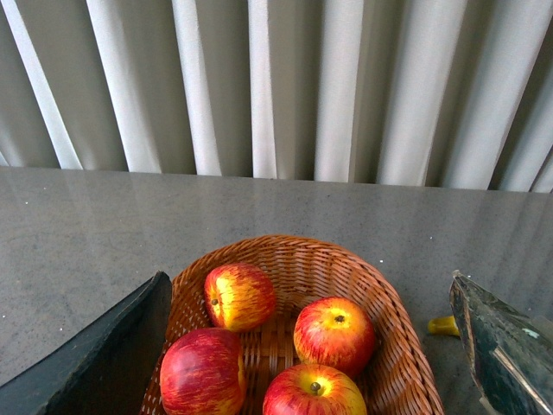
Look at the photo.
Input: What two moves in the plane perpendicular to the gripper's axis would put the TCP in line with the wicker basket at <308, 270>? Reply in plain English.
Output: Move the gripper 2.9 cm right and 18.7 cm down.
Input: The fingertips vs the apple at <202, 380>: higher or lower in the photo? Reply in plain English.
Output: The fingertips are higher in the photo.
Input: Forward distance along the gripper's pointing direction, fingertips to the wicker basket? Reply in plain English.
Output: The wicker basket is 23.4 cm ahead.
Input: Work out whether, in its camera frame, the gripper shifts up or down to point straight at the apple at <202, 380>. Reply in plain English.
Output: Go down to aim at the apple at <202, 380>.
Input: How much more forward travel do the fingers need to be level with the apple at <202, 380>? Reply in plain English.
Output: About 6.9 cm.
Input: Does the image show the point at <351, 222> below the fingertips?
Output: Nope.
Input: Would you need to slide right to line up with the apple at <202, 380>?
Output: Nope.
